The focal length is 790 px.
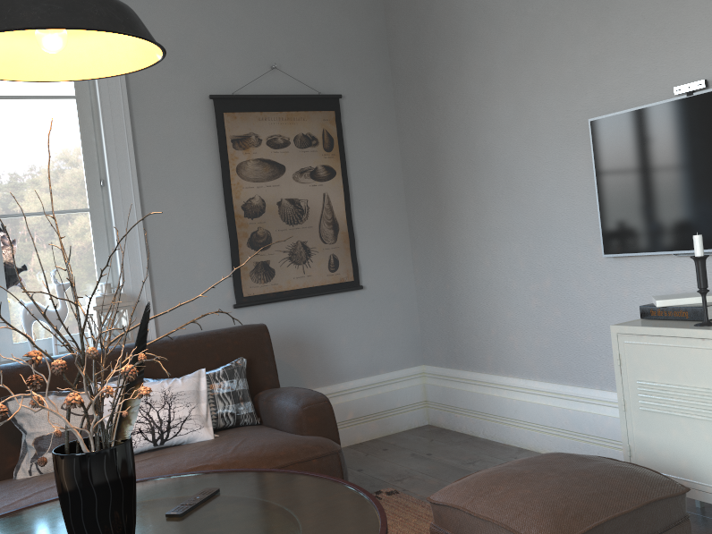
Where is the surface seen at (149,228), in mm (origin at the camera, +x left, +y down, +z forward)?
(1044, -196, 4075)

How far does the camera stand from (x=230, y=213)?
4.24m

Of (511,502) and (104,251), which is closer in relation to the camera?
(511,502)

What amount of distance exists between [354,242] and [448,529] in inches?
99.3

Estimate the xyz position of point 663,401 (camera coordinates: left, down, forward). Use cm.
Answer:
(-104, 45, 264)

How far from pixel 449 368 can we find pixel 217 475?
2333 millimetres

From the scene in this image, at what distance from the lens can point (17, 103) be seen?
12.6 ft

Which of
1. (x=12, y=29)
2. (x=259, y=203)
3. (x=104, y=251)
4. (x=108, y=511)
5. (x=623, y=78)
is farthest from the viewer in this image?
(x=259, y=203)

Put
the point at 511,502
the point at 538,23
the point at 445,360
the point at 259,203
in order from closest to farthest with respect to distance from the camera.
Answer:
the point at 511,502
the point at 538,23
the point at 259,203
the point at 445,360

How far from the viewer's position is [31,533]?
85.1 inches

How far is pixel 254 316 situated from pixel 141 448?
4.41ft

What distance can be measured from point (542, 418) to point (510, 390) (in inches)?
10.9

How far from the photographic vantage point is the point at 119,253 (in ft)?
13.1

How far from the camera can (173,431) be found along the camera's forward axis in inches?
123

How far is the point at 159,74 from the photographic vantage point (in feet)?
13.5

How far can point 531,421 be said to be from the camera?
3.98m

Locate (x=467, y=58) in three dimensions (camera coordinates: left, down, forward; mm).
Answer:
(-588, -1101, 4148)

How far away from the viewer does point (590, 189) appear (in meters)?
3.50

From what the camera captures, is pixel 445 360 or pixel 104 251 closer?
pixel 104 251

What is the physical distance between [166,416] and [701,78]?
7.98 feet

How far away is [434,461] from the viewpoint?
159 inches

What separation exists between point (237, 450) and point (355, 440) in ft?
5.47

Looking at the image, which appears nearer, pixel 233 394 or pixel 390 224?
pixel 233 394
